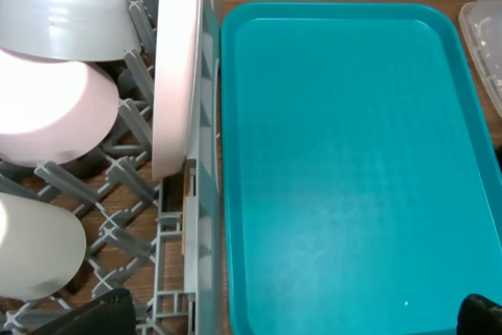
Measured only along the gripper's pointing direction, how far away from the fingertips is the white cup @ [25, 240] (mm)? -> Roughly 111 millimeters ahead of the tips.
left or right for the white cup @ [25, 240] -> From what I can see, left.
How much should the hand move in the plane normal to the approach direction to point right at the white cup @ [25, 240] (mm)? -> The gripper should go 179 millimeters left and 56 millimeters down.
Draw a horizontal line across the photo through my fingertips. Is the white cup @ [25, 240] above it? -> Yes.
